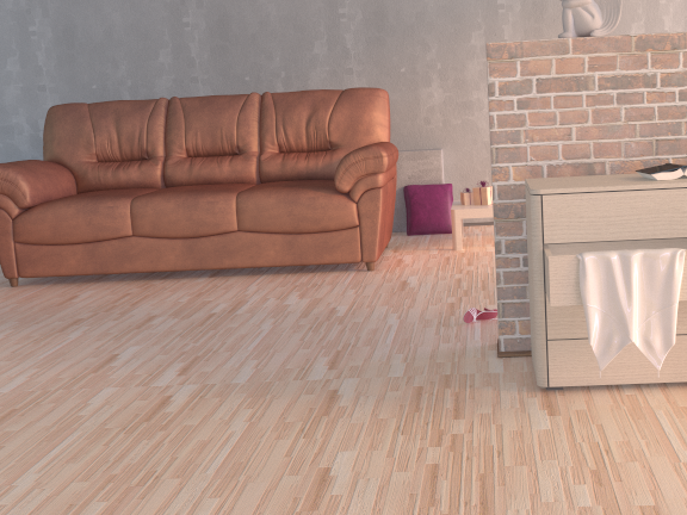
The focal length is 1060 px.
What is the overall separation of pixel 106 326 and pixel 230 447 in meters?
1.90

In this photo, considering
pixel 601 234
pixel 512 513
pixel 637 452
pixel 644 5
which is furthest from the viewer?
pixel 644 5

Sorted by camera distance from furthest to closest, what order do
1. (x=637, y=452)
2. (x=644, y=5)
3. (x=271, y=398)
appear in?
(x=644, y=5)
(x=271, y=398)
(x=637, y=452)

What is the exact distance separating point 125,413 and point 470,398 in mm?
1042

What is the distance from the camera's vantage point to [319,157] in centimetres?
612

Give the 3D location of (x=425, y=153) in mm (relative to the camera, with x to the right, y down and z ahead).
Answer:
(540, -689, 6972)

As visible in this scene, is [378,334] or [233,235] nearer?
[378,334]

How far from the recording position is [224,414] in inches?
125

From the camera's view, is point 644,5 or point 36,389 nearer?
point 36,389

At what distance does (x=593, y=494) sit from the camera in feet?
7.61

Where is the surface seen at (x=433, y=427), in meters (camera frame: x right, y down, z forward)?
(0.25, 0.47, 2.88)

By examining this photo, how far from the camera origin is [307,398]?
3.26m

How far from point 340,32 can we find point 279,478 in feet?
16.2

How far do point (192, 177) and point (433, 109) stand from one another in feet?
5.94

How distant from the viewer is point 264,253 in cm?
560

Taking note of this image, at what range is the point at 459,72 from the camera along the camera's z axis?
7.03 metres

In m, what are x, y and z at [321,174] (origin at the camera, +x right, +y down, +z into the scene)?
(-0.12, -0.47, 6.09)

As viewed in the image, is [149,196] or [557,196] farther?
[149,196]

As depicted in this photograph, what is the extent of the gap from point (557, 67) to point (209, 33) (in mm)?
4216

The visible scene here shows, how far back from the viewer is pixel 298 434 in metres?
2.92

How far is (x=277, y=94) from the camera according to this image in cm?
632

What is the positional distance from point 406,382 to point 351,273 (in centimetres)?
220

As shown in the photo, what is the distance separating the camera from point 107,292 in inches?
215
